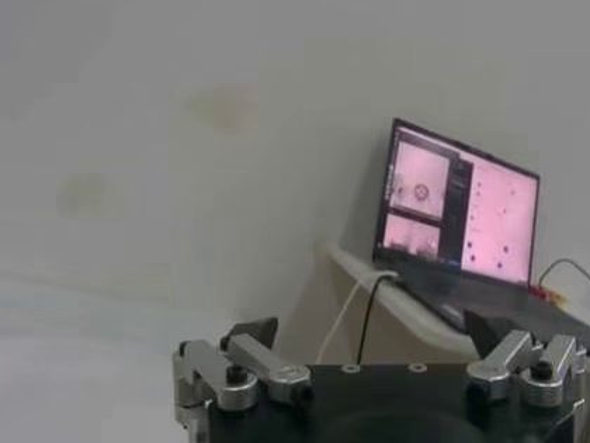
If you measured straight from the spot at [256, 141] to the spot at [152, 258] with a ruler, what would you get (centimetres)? Best guess: 24.8 centimetres.
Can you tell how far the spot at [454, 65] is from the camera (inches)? It's about 33.5 inches away.
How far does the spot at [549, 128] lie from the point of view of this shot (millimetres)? 924 millimetres, roughly.
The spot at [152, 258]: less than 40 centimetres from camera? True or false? false
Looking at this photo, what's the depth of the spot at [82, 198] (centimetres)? I'd say 71.3 centimetres.
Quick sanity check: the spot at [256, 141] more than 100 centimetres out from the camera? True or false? false
